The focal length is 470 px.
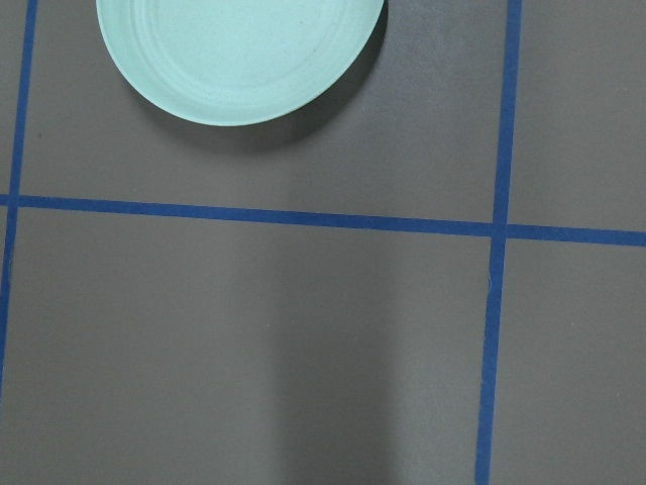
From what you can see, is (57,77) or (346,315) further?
(57,77)

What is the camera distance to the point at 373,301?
13.99 inches

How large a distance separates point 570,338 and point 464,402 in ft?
0.29

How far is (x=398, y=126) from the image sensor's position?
0.35 meters

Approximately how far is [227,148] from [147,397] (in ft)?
0.71

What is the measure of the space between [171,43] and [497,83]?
258 millimetres

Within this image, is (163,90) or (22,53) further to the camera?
(22,53)

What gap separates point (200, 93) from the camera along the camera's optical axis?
1.211ft

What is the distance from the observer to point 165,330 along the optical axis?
38.3cm

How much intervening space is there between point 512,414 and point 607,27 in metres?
0.29

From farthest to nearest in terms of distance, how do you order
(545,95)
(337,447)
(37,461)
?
1. (37,461)
2. (337,447)
3. (545,95)

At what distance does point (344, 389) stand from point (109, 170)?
0.27m

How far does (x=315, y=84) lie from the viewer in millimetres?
345

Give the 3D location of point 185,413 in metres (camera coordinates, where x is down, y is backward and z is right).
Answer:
(0.141, -0.379, -0.112)

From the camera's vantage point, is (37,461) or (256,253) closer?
(256,253)

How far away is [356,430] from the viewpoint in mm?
357

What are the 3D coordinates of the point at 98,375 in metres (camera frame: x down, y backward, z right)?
(0.114, -0.392, -0.190)

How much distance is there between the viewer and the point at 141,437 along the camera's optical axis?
385 mm

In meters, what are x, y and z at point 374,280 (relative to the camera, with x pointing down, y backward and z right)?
(0.030, -0.355, 0.040)

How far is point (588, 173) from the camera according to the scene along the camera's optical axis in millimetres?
331

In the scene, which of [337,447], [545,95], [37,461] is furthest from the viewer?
[37,461]

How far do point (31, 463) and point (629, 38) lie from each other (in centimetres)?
58.2

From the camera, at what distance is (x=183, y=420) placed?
0.38 meters
